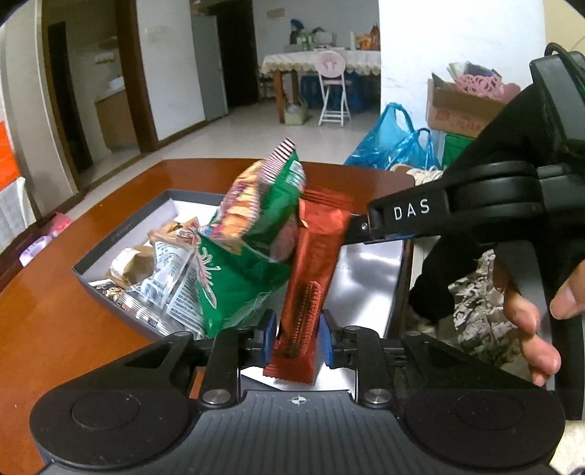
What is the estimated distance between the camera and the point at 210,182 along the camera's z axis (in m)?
0.472

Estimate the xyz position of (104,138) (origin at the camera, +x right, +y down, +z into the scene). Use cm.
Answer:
(-275.3, -157.8, 296.8)

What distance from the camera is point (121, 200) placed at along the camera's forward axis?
18.48 inches

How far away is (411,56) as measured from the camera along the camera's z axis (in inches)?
37.85

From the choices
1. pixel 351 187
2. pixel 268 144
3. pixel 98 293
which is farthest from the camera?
pixel 268 144

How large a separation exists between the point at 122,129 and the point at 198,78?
46.70 inches

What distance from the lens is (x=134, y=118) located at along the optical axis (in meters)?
2.397

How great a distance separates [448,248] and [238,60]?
16.093 feet

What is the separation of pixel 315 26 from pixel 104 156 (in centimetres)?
381.3

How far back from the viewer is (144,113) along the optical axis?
231.8 cm

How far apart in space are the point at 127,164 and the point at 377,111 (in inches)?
122.55

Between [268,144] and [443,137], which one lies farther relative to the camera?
[268,144]

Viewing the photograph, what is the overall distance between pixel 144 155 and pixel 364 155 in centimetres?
257.6

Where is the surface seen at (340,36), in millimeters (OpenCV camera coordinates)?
(692, -3333, 3304)

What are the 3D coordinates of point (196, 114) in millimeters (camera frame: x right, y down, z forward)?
(-1279, -1717, 3037)

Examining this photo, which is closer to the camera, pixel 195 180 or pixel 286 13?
pixel 195 180

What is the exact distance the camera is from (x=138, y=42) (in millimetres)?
1837

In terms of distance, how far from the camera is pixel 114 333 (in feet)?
0.726

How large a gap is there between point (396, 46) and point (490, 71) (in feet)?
1.681

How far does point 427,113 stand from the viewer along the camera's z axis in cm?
101.1

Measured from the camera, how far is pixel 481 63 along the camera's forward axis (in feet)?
2.670

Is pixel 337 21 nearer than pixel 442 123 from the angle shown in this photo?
No

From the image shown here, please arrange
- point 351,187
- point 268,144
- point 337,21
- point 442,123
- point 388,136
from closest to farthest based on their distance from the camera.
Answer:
point 351,187 < point 442,123 < point 388,136 < point 268,144 < point 337,21
